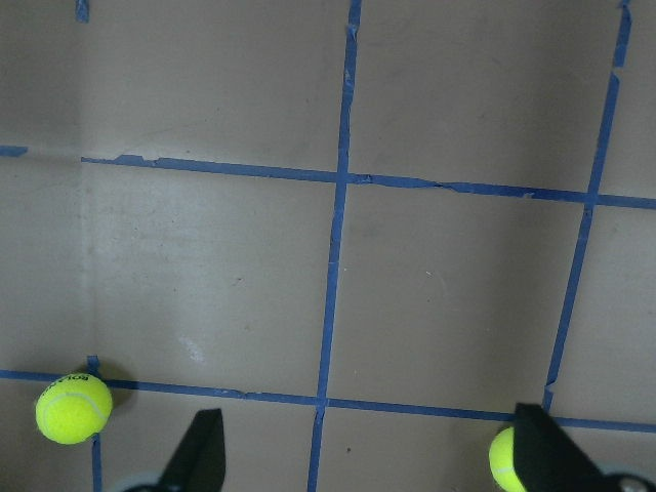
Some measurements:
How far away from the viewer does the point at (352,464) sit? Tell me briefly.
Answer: Close to 52.6 centimeters.
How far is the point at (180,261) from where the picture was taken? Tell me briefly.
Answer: About 47.4 centimeters from the camera.
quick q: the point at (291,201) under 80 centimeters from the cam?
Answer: Yes
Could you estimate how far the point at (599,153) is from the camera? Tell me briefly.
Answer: 43.9 centimeters from the camera.
